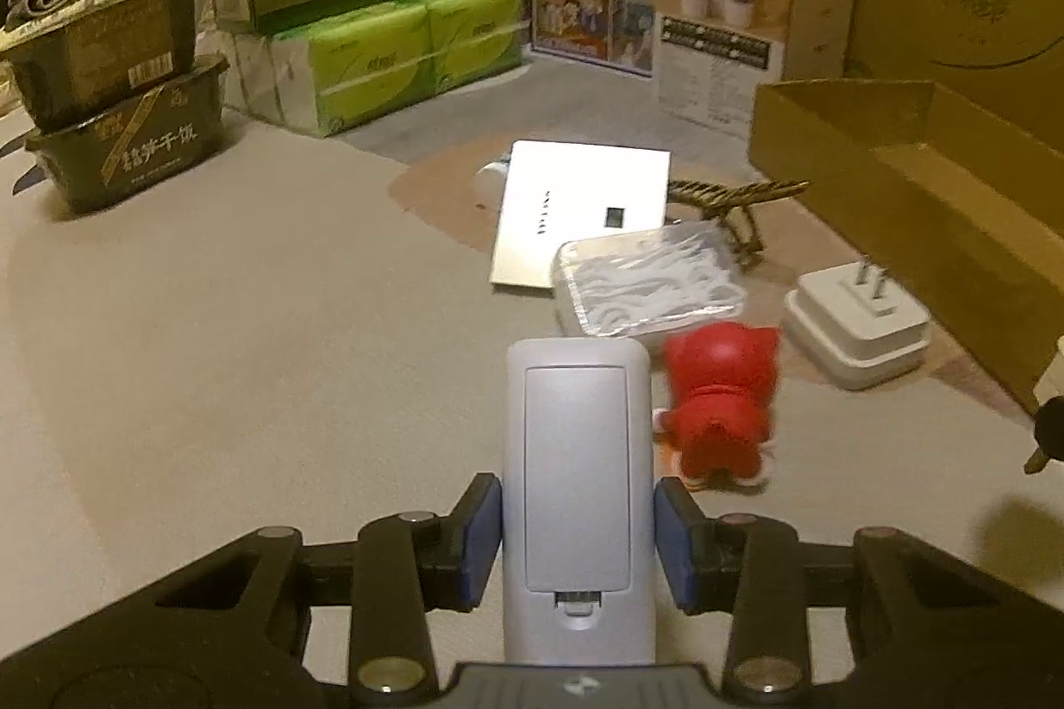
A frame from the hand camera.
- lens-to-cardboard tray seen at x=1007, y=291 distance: 11 inches
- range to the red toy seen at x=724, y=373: 10 inches
